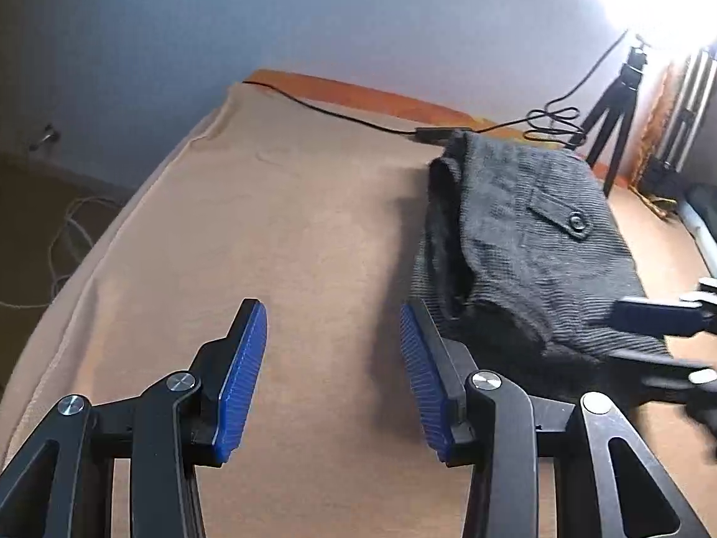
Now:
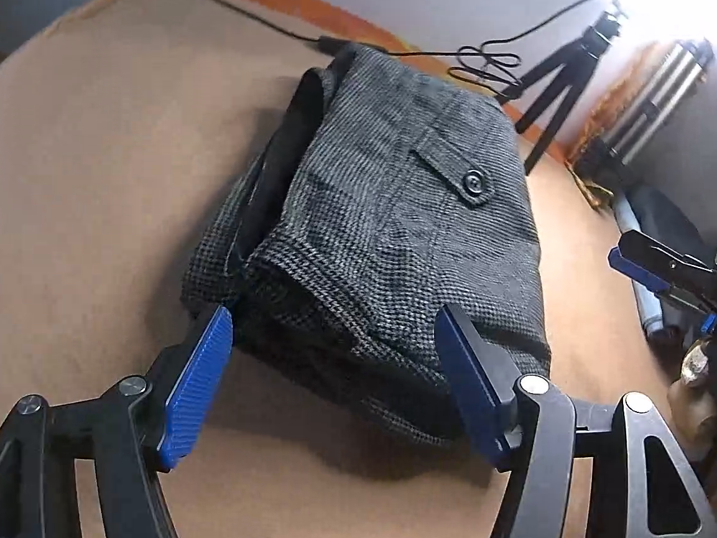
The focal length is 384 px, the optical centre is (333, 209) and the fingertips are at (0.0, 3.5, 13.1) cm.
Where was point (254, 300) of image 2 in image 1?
[480, 330]
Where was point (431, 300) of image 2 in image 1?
[580, 310]
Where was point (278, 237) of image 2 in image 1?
[483, 284]
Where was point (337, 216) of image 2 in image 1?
[505, 265]
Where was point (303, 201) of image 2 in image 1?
[477, 259]
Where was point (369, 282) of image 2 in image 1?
[540, 305]
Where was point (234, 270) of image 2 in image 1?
[460, 314]
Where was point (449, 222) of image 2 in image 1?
[569, 255]
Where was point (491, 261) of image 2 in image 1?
[605, 277]
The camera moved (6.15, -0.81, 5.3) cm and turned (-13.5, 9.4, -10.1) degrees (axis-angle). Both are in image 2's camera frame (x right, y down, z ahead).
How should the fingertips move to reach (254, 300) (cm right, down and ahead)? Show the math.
In image 1: (480, 330)
Lens distortion: too large to triangulate
Depth ≈ 15.1 cm
Right of the camera ≈ -3.2 cm
Down from the camera ≈ 3.7 cm
Offset = (right, down, depth) − fingertips = (-3.2, 3.7, 15.1) − (0.0, 3.5, 13.1) = (-3.2, 0.2, 2.0) cm
Between the fingers? no
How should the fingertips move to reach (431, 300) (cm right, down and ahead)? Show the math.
In image 1: (580, 310)
Lens distortion: too large to triangulate
Depth ≈ 17.2 cm
Right of the camera ≈ 4.6 cm
Down from the camera ≈ 4.3 cm
Offset = (right, down, depth) − fingertips = (4.6, 4.3, 17.2) − (0.0, 3.5, 13.1) = (4.6, 0.8, 4.1) cm
Between the fingers? no
